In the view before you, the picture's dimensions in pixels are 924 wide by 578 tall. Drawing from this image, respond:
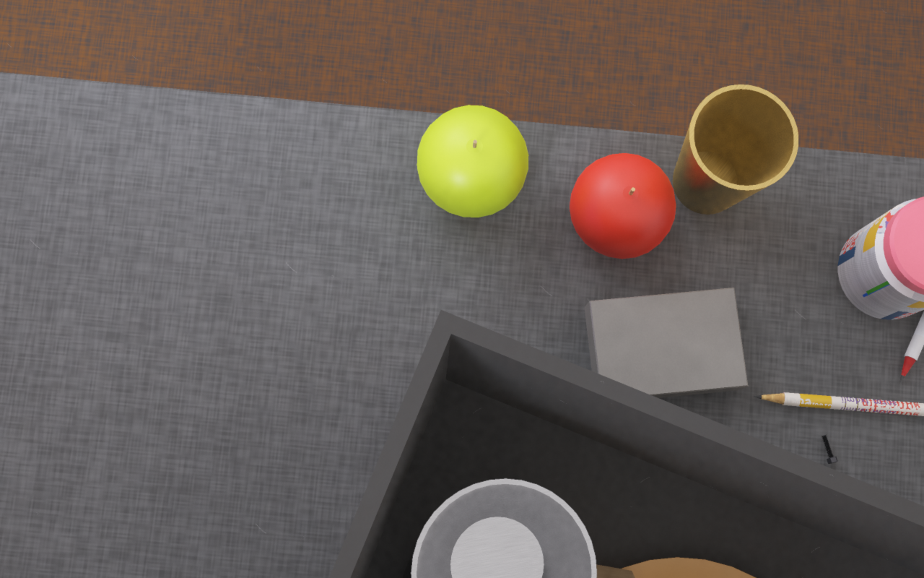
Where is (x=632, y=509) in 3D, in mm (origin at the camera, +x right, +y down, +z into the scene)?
(115, 149, 804)

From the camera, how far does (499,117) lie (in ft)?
2.604

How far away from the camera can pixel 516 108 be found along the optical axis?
182.3 cm

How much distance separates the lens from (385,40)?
6.028ft

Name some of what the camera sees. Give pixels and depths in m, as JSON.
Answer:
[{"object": "bolt", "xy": [829, 452], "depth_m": 0.813}]

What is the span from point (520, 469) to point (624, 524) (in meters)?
0.079

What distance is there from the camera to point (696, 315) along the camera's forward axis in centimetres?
80.4

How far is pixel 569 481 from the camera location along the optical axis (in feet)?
2.646

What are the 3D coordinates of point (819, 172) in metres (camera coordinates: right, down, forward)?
(0.258, -0.084, 0.854)

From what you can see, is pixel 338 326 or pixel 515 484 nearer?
pixel 515 484

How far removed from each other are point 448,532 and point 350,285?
202 millimetres

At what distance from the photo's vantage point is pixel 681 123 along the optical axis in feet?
5.989

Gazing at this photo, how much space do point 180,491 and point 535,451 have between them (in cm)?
24.3

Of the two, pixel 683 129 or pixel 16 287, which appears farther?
pixel 683 129

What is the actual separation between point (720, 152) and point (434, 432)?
284 millimetres

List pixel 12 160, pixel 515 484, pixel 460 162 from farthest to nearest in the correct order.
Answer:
pixel 12 160 → pixel 460 162 → pixel 515 484

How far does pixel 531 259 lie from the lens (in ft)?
2.746

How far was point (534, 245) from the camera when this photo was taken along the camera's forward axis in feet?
2.752
